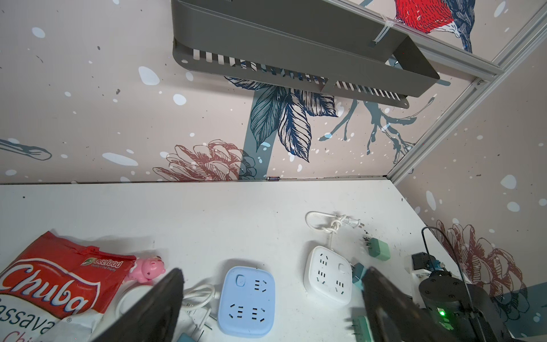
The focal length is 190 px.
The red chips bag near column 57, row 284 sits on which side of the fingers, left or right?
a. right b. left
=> b
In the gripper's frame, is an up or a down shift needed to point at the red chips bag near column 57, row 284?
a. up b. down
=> b
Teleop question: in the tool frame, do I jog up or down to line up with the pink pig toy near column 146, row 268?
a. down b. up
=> a
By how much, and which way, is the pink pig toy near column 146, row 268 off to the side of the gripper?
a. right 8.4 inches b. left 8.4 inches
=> b
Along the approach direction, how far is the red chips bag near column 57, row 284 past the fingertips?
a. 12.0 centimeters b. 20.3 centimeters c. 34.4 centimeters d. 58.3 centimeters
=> a
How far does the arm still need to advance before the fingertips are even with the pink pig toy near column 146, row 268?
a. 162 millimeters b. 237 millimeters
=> a
